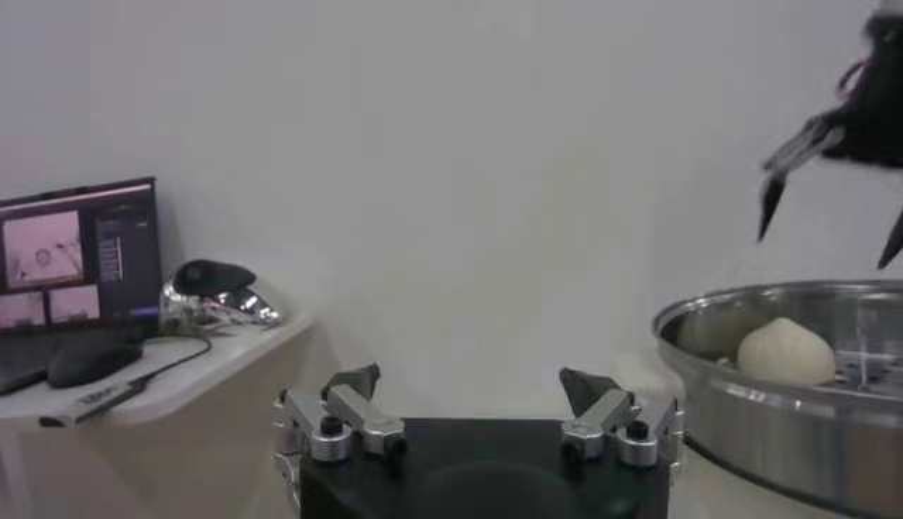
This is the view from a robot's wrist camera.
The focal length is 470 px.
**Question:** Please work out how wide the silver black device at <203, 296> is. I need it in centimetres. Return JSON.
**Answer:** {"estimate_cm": 10}

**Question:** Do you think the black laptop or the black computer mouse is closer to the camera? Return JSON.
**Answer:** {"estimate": "black computer mouse"}

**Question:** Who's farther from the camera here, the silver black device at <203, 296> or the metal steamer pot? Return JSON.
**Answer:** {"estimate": "silver black device"}

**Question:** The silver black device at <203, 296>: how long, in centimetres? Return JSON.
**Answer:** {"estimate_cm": 17}

